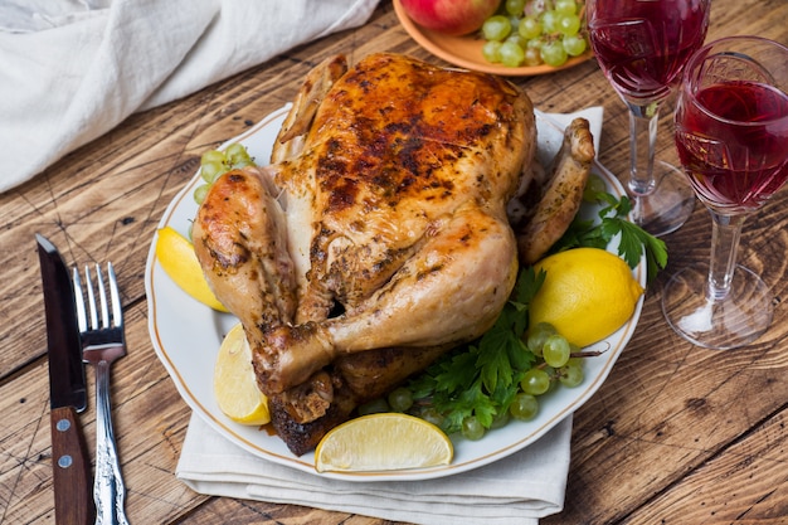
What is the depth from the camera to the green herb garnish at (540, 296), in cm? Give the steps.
Edge pixels: (627, 197), (415, 416)
Actual size across the view ~ 19.2 cm
Apparent size = sqrt((627 - 415)**2 + (416 - 197)**2) = 305 px
Focal length ~ 1750 px
Distance = focal length * actual size / apparent size = 1750 * 19.2 / 305 = 110.2 cm
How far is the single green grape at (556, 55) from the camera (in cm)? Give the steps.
Edge pixels: (540, 54), (567, 54)
Actual size across the view ~ 2.0 cm
Apparent size = 567 - 540 = 27 px
Distance = focal length * actual size / apparent size = 1750 * 2.0 / 27 = 129.6 cm
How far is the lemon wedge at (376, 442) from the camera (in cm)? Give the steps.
Edge pixels: (314, 454), (453, 446)
Actual size across the view ~ 8.5 cm
Apparent size = sqrt((453 - 314)**2 + (454 - 446)**2) = 139 px
Distance = focal length * actual size / apparent size = 1750 * 8.5 / 139 = 107.0 cm
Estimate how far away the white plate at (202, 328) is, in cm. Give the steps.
Edge pixels: (147, 297), (645, 297)
Actual size across the view ~ 32.0 cm
Apparent size = 645 - 147 = 498 px
Distance = focal length * actual size / apparent size = 1750 * 32.0 / 498 = 112.4 cm
